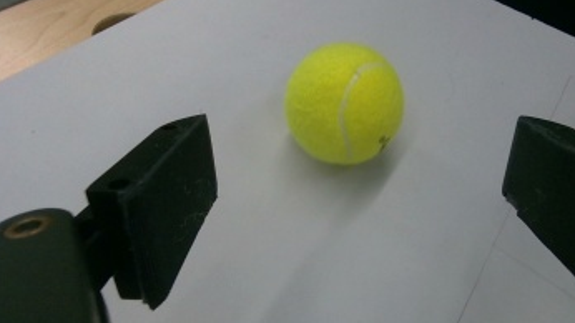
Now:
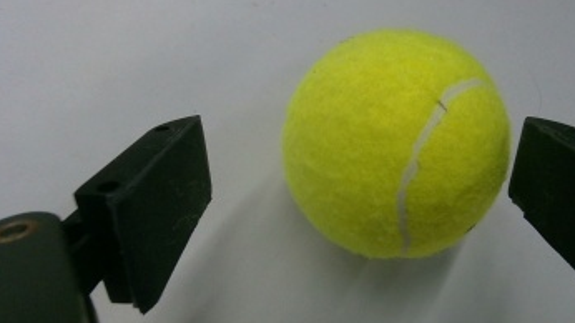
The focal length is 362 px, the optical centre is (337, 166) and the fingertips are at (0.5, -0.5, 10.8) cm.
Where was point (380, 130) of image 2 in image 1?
[329, 85]
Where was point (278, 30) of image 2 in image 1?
[279, 52]
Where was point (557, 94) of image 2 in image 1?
[465, 85]
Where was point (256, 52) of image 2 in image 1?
[266, 66]
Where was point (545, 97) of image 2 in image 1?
[457, 87]
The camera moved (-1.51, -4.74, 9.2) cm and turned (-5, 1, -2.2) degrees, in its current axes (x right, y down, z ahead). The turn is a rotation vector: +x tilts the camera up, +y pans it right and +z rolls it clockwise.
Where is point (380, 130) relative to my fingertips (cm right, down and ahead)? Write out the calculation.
In image 1: (329, 85)
Lens distortion: small
Corrected for the turn = (329, 85) rotated by (5, -1, 2.2) degrees = (326, 51)
Disparity in y = 51 - 130 = -79 px
Pixels from centre = 51 - 166 = -115 px
Depth = (focal length * move down - pixels from centre * move ahead) / disparity = (362 * (-4.74) - (-115) * 9.2) / (-79) = (-1715.88 - (-1058)) / (-79) = -657.88 / (-79) = 8.3 cm
Right of the camera = (x - centre x) * depth / focal length = (380 - 337) * 8.3 / 362 = 1.0 cm
Down from the camera = (y - centre y) * depth / focal length = (130 - 166) * 8.3 / 362 = -0.8 cm
Offset = (right, down, depth) - fingertips = (1.0, -0.8, 8.3) - (0.5, -0.5, 10.8) = (0.5, -0.3, -2.5) cm
If I closed now, would that point be between the fingertips? maybe
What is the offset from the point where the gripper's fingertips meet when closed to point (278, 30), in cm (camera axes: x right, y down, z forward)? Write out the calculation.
In image 1: (279, 52)
Lens distortion: small, but the point shifts too little to triangulate reliably
Depth ≈ 17.5 cm
Right of the camera = (x - centre x) * depth / focal length = (278 - 337) * 17.5 / 362 = -2.9 cm
Down from the camera = (y - centre y) * depth / focal length = (30 - 166) * 17.5 / 362 = -6.6 cm
Offset = (right, down, depth) - fingertips = (-2.9, -6.6, 17.5) - (0.5, -0.5, 10.8) = (-3.4, -6.1, 6.7) cm
If I closed now, would that point be between the fingertips? no
